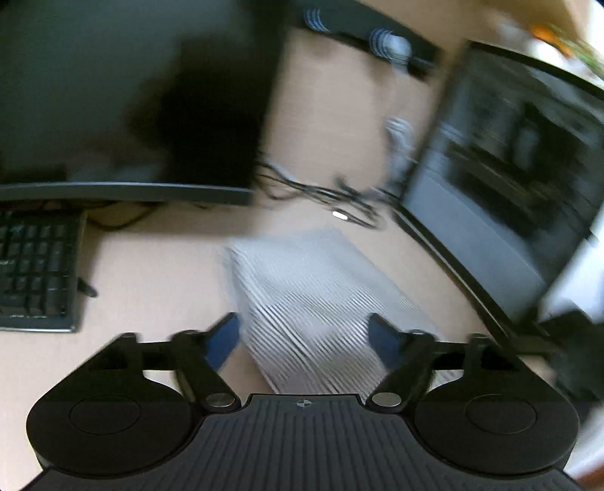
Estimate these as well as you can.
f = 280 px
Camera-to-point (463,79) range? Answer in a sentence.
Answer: From the lens, point (463,79) is about 39.0 cm away.
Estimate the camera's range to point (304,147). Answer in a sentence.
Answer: From the lens, point (304,147) is about 49.1 cm away.
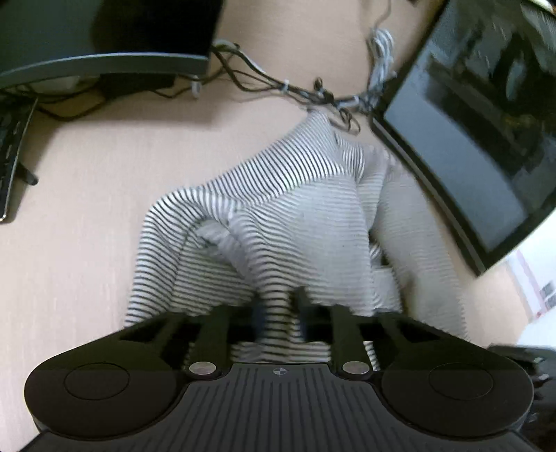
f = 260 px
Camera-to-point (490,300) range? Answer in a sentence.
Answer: From the lens, point (490,300) is about 28.2 cm away.
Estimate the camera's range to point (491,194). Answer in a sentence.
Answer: From the lens, point (491,194) is about 28.5 cm away.
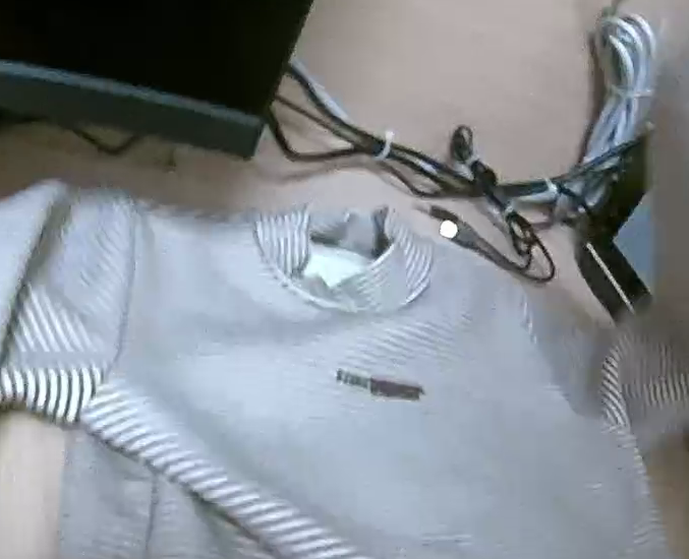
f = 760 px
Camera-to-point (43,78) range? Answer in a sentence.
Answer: From the lens, point (43,78) is about 25.2 cm away.
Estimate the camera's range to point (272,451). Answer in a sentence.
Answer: From the lens, point (272,451) is about 29.3 cm away.
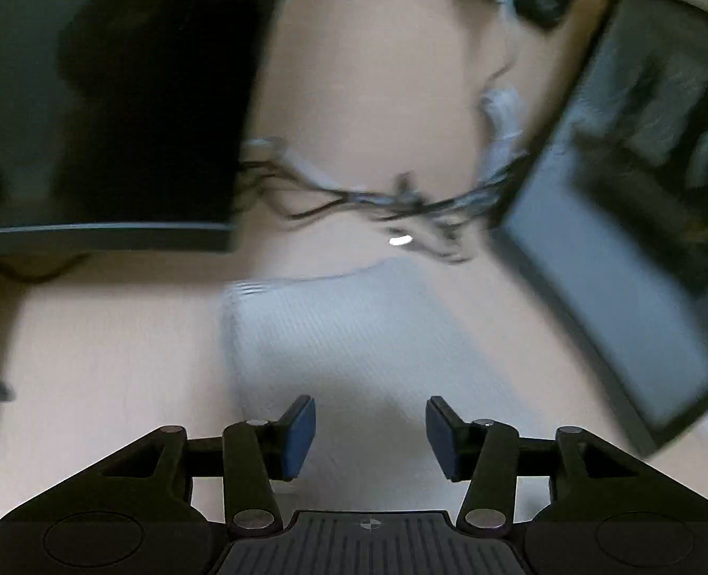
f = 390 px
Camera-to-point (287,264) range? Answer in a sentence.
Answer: From the lens, point (287,264) is about 34.6 cm away.
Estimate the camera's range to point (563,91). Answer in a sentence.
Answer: From the lens, point (563,91) is about 37.4 cm away.
